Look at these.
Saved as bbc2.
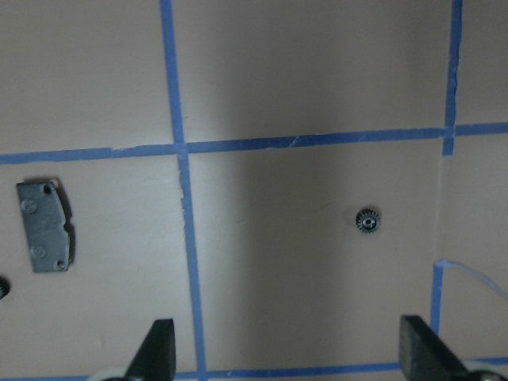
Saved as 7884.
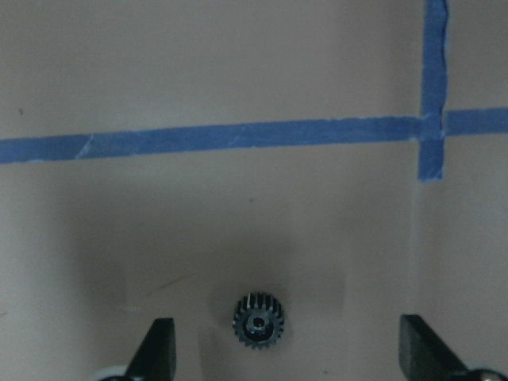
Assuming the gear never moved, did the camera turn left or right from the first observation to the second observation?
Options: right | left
right
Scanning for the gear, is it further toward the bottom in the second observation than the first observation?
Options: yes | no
yes
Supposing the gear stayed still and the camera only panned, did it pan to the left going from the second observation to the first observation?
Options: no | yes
yes
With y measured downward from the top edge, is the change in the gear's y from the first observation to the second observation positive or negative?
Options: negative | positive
positive
